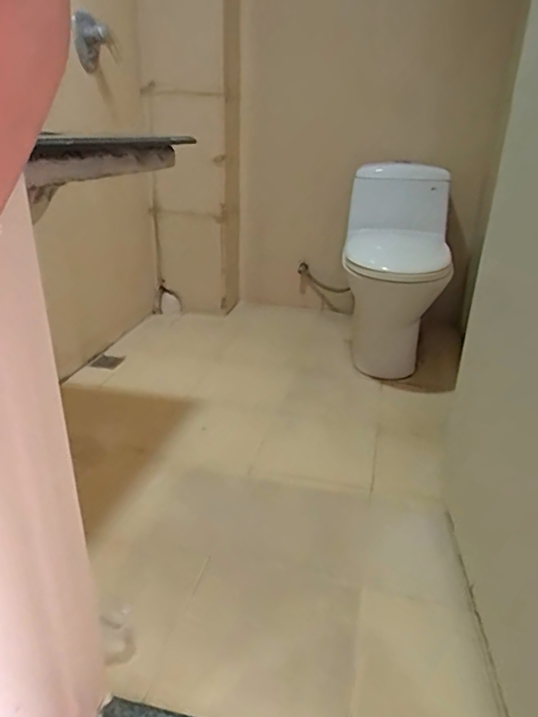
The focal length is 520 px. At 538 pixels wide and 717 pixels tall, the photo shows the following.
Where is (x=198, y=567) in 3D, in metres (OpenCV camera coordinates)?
(-0.137, 0.408, 1.005)

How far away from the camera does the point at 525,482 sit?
127.6cm

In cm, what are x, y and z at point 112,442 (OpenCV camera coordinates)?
(-42.6, 23.0, 140.7)

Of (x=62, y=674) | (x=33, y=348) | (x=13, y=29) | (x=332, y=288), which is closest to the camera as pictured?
(x=13, y=29)

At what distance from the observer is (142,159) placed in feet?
3.489

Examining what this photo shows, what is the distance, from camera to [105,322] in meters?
2.121

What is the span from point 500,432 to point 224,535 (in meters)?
0.697

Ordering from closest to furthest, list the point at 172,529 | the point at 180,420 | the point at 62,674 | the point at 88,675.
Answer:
the point at 62,674 → the point at 88,675 → the point at 172,529 → the point at 180,420

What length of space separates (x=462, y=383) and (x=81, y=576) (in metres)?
0.959

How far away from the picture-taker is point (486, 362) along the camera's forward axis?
44.71 inches

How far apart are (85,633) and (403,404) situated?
115.1cm

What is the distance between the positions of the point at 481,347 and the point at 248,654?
75.8 centimetres

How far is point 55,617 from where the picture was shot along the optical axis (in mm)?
592

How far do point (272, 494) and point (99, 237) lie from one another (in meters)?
1.350

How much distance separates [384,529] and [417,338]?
3.120 ft

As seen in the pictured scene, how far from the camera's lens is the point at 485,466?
52.34 inches

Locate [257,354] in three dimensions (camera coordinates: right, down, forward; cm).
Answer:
(-4.5, -1.3, 195.3)

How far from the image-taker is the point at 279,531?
1116 mm

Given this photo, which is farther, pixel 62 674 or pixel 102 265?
pixel 102 265

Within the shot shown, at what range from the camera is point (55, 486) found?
1.823ft

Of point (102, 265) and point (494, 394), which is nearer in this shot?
point (494, 394)

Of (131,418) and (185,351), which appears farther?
(185,351)

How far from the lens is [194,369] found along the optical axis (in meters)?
1.908
